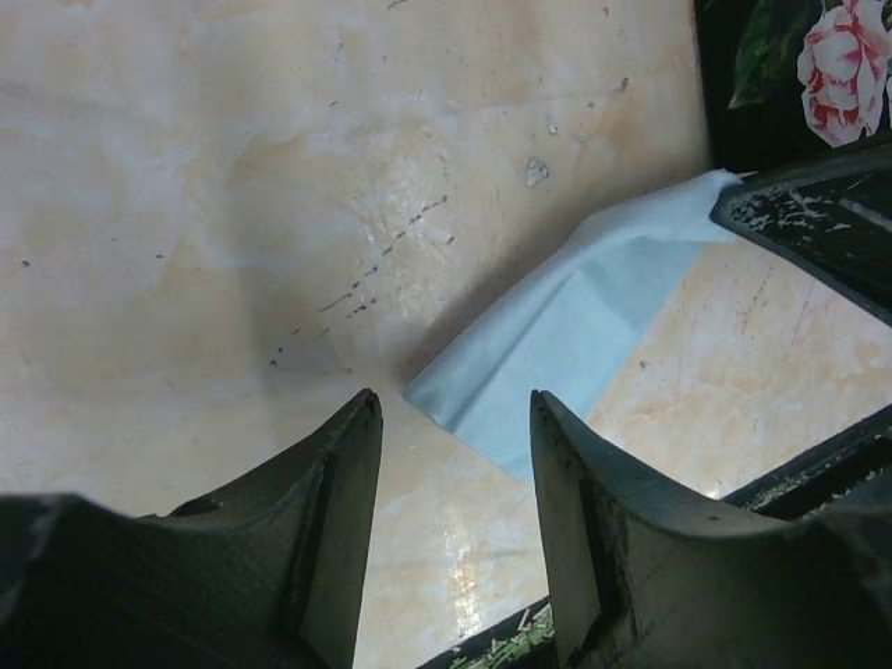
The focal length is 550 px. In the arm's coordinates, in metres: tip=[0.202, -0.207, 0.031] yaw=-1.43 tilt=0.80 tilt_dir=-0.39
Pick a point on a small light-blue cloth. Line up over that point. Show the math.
Small light-blue cloth: pixel (565, 328)
Where the gripper would land: (428, 387)
Offset right in the image ≈ 0.049 m
Offset up in the image ≈ 0.014 m
Image right, in the arm's axes = (cos(yaw), sin(yaw)) = (cos(-1.43), sin(-1.43)) = (0.140, -0.990)
Image up, in the arm's axes = (-sin(yaw), cos(yaw)) = (0.990, 0.140)
Move = offset right · image right + offset up · image up = 0.049 · (0.140, -0.990) + 0.014 · (0.990, 0.140) = (0.021, -0.047) m
Target = tip + move = (0.202, -0.207) + (0.021, -0.047) = (0.223, -0.254) m
Length of the move = √(0.021² + (-0.047)²) = 0.051 m
Lined up already (within 0.02 m)? 0.051 ≥ 0.02, so no
